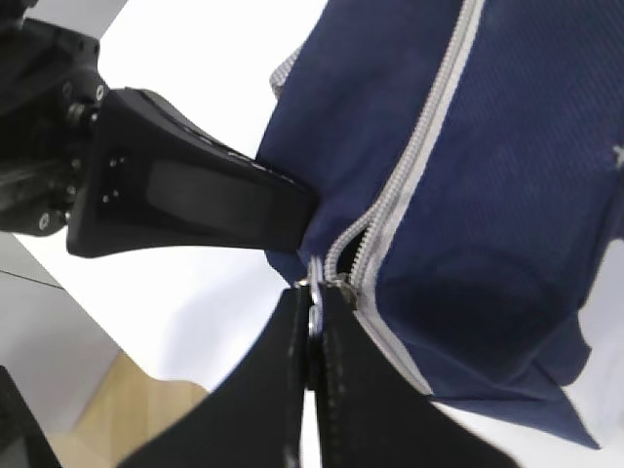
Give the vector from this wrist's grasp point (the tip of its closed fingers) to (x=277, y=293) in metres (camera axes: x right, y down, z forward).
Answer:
(-0.029, 0.039, 0.272)

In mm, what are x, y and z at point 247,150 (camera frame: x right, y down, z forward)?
(-65, -64, 465)

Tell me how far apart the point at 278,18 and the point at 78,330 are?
44.39 inches

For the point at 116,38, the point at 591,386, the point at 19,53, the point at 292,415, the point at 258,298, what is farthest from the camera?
the point at 116,38

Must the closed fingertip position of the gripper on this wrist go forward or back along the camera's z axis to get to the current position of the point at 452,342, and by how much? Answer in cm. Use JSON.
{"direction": "forward", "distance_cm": 3.0}

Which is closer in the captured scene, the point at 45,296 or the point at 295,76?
the point at 295,76

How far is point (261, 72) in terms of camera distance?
1.626 feet

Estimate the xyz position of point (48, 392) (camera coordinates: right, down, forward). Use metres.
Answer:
(-0.728, 0.483, 1.320)

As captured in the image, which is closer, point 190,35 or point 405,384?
point 405,384

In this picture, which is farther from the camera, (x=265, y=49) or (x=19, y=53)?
(x=265, y=49)

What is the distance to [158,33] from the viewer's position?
609mm

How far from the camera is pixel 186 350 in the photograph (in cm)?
41.5

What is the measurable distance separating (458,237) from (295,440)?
0.096 m

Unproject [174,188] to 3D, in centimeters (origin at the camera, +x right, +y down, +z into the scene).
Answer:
(-4.9, -1.0, 16.7)

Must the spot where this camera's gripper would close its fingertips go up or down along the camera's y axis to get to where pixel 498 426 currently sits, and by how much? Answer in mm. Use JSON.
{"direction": "down", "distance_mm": 103}

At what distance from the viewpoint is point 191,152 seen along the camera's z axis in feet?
0.535

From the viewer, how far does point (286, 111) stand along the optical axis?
7.02 inches

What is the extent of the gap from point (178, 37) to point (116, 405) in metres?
1.199

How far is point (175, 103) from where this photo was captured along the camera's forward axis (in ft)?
1.775

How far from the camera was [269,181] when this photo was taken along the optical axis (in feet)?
0.564

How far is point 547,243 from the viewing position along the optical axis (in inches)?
4.98

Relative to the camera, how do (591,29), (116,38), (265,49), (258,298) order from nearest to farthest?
(591,29)
(258,298)
(265,49)
(116,38)

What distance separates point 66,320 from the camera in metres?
1.273

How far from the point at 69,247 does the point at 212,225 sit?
0.156ft

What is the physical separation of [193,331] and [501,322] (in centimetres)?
32.8

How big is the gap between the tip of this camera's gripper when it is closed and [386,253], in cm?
4.7

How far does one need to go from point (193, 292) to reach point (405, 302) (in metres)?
0.313
